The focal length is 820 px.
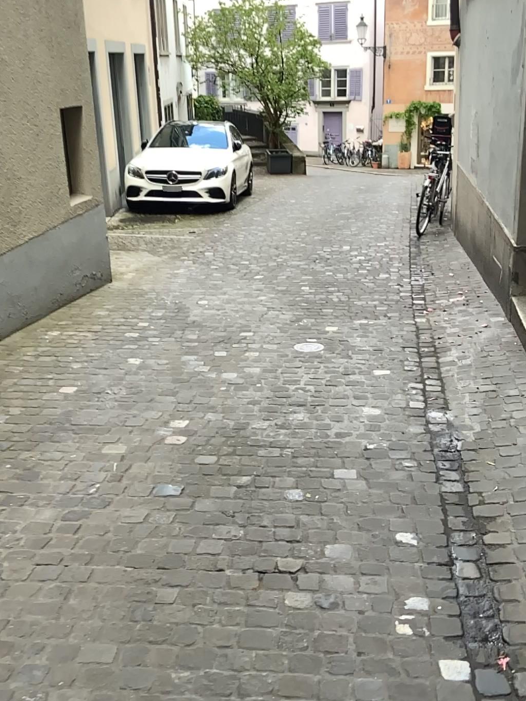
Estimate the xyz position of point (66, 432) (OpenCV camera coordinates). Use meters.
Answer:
(-0.92, 0.38, 3.87)

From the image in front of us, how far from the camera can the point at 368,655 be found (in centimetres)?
229

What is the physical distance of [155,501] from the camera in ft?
10.5

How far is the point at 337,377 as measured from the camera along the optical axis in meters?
4.55

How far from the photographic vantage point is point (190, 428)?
12.8 feet

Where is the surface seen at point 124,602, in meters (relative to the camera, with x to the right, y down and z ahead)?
(-0.43, 0.78, 2.55)

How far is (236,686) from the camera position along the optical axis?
7.15 feet

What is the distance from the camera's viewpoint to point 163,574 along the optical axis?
2.70 metres

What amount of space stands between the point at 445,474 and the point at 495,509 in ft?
1.24

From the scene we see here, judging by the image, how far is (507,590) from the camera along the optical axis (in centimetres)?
254

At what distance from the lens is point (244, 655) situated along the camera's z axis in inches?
90.5

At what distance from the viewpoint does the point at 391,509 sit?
3.11 metres

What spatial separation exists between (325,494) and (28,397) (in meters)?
1.85

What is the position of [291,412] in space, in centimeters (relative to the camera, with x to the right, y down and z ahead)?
(14, 31, 407)
